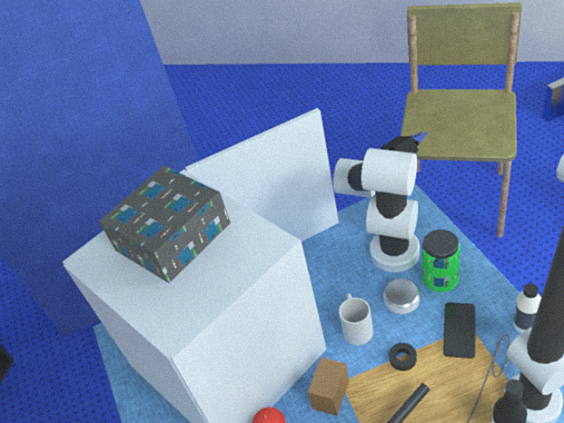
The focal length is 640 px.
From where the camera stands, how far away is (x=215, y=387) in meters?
1.205

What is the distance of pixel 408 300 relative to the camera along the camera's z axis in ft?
4.890

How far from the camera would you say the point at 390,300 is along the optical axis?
4.914 feet

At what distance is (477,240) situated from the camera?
8.752 feet

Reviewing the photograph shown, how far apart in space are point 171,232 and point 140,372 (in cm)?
50.2

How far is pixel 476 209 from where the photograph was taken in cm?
278.5

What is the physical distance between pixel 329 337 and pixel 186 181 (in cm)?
53.0

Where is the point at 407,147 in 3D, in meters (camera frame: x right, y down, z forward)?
(0.338, -0.173, 1.709)

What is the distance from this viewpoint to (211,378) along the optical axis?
1181 mm

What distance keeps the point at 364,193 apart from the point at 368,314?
1.231 ft

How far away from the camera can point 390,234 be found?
4.971ft

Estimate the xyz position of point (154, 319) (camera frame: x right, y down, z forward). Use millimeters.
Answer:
(-225, 190, 1137)

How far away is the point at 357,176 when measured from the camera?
5.149ft

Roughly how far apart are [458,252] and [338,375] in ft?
1.293

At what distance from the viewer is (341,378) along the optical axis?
1348 mm

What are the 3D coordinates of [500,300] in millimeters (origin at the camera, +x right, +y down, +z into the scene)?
(515, 211, 1484)

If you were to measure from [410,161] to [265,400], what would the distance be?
1.982 feet
